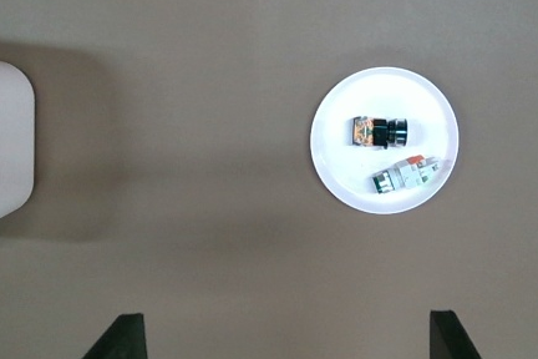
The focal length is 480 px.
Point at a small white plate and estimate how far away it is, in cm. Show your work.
Location: (384, 92)
Edges: (310, 140), (457, 140)
Span in pixels = 457 - 310 = 147 px
True span ≈ 18.5 cm
Distance = focal length × true span / span in pixels = 480 × 18.5 / 147 = 60.4 cm
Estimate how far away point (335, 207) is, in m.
0.633
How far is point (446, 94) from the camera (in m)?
0.612
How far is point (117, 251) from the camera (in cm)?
64.8
